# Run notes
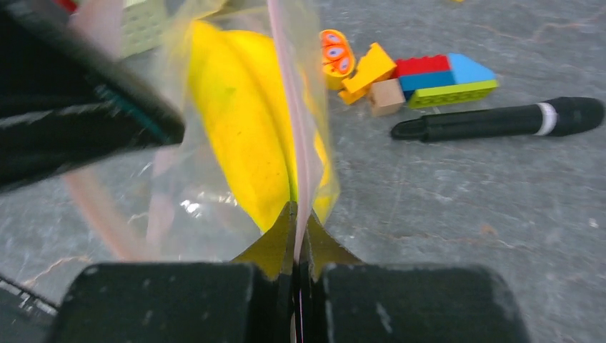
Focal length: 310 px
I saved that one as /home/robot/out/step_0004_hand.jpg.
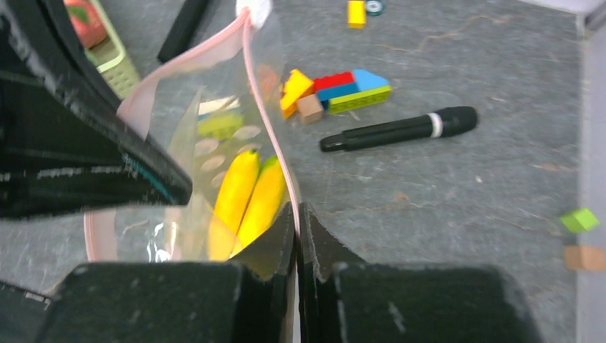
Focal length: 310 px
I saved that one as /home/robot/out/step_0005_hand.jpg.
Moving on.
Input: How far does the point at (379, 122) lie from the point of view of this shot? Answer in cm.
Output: 48.4
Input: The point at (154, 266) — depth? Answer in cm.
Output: 3.4
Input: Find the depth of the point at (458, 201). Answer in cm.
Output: 44.9
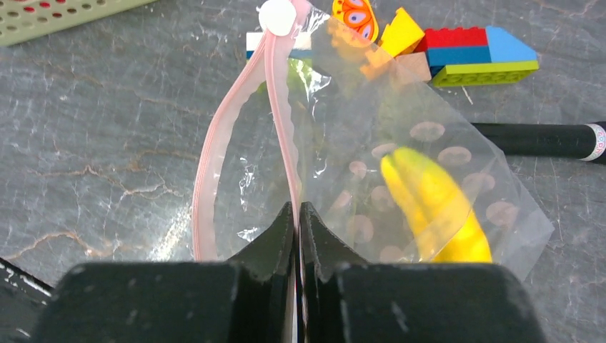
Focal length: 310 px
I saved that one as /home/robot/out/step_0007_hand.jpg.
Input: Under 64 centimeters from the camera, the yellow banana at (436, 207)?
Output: Yes
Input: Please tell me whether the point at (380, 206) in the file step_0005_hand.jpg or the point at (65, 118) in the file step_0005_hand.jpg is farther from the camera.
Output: point at (380, 206) in the file step_0005_hand.jpg
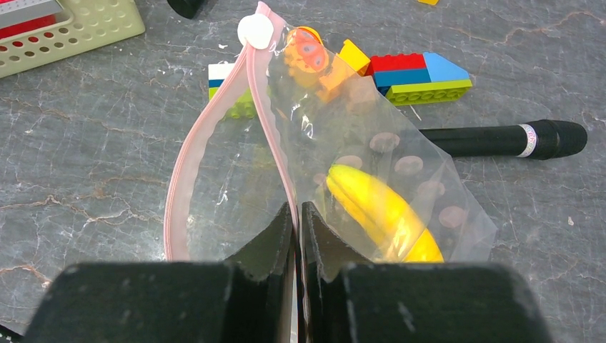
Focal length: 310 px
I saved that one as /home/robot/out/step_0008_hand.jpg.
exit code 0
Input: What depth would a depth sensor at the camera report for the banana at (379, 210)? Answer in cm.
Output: 29.1
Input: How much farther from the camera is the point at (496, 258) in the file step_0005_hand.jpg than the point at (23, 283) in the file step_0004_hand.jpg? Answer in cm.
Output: 11.2
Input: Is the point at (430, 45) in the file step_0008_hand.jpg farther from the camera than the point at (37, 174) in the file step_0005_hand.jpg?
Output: Yes
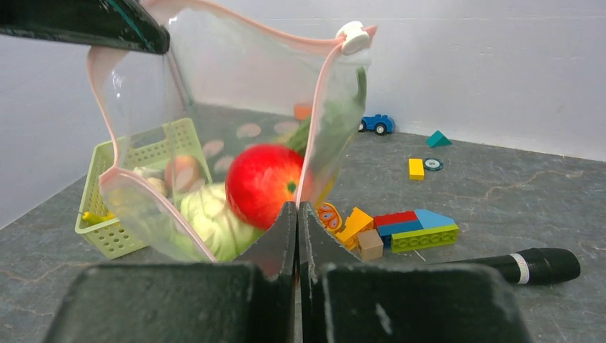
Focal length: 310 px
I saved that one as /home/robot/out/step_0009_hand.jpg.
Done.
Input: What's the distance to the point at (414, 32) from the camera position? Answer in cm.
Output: 60.6
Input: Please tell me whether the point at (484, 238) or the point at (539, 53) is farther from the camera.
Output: point at (539, 53)
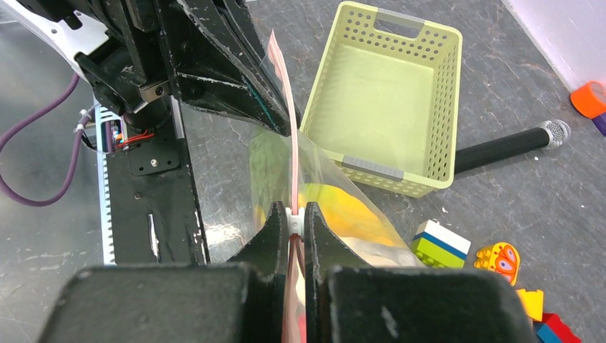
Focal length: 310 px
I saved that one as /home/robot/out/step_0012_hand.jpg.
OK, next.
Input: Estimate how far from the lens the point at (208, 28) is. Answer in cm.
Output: 16.4
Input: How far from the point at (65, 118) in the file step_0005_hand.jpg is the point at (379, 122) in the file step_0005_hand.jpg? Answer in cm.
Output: 43.1
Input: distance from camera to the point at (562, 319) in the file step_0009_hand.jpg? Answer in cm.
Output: 35.8
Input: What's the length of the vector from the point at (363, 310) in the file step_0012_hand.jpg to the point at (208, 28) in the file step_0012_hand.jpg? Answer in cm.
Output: 17.1
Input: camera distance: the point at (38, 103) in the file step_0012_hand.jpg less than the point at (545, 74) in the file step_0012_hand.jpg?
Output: Yes
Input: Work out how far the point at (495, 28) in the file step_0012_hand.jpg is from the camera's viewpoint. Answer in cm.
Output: 63.2
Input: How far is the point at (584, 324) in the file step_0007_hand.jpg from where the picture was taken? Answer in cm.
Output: 30.4
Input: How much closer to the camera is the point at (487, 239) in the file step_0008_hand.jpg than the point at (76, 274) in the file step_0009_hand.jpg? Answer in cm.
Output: 16.4
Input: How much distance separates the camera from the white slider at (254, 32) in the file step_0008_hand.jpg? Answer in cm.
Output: 14.3
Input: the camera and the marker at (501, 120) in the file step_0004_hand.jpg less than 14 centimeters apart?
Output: No
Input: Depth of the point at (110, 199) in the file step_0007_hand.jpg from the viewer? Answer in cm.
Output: 30.5
